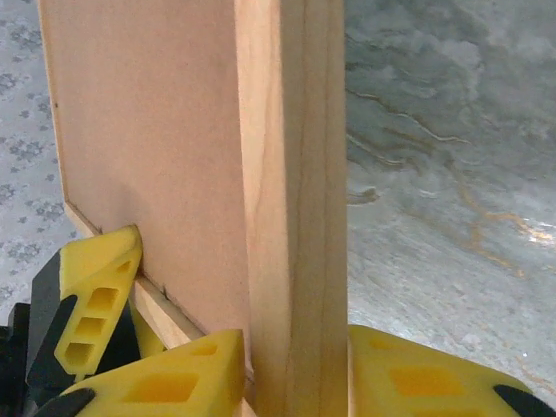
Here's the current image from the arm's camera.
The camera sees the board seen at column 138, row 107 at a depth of 16 cm.
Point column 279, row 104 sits 7 cm from the camera.
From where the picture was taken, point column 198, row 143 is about 12 cm away.
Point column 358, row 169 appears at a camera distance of 16 cm.
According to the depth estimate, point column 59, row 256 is 19 cm from the camera.
